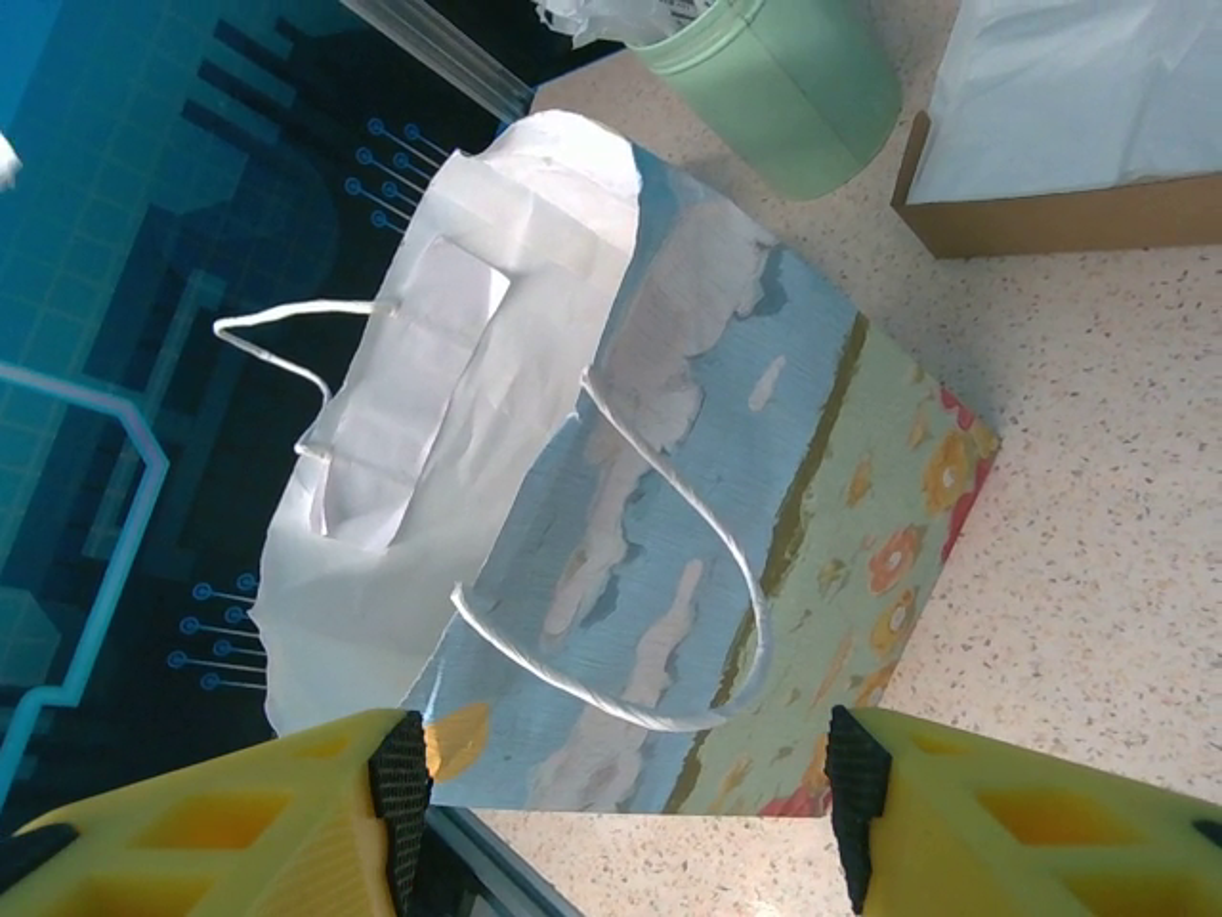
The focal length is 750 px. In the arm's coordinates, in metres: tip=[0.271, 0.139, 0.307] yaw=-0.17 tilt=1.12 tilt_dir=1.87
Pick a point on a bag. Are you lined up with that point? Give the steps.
Bag: pixel (613, 419)
Where the gripper would land if lowered vertically: (1151, 806)
Error right in the image ≈ -0.049 m
Error up in the image ≈ 0.088 m
Image right, in the arm's axes = (cos(yaw), sin(yaw)) = (cos(-0.17), sin(-0.17)) = (0.986, -0.169)
Image up, in the arm's axes = (-sin(yaw), cos(yaw)) = (0.169, 0.986)
Move = error right × image right + error up × image up = -0.049 × (0.986, -0.169) + 0.088 × (0.169, 0.986) = (-0.033, 0.095) m
Goal = tip + move = (0.271, 0.139) + (-0.033, 0.095) = (0.238, 0.234) m
Distance to move = √((-0.033)² + 0.095²) = 0.101 m
Lined up (within 0.02 m)? 0.101 ≥ 0.02, so no
